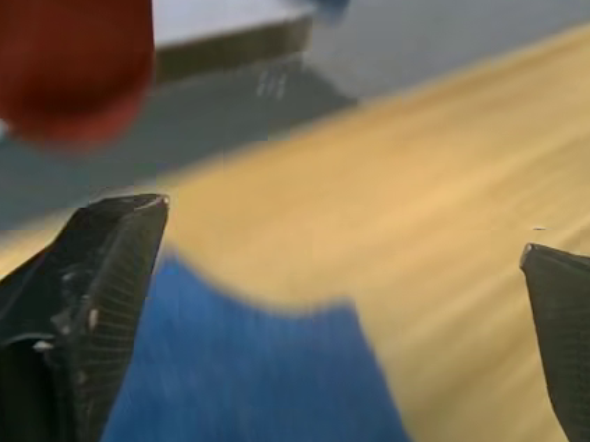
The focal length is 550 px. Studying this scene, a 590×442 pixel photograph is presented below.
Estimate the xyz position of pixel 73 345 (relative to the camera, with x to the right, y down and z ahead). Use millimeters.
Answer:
(-25, 14, 62)

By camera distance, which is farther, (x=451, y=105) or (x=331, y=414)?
(x=451, y=105)

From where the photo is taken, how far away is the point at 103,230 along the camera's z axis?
77mm

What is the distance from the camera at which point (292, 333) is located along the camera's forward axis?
195 millimetres

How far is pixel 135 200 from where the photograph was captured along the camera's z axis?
9.4 centimetres

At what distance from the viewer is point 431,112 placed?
0.272 metres

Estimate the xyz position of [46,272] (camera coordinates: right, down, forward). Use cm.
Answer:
(-3.1, 0.6, 6.9)

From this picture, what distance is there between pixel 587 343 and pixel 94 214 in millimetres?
77

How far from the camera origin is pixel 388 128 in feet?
0.867

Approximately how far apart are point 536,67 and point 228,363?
0.748 feet

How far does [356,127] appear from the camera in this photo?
0.265m

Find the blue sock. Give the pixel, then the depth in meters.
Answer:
(257,403), 0.180 meters

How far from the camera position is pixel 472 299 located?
210 millimetres

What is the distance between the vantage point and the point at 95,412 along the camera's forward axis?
0.072m

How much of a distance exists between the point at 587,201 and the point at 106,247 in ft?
0.758

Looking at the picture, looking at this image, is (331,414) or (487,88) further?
(487,88)
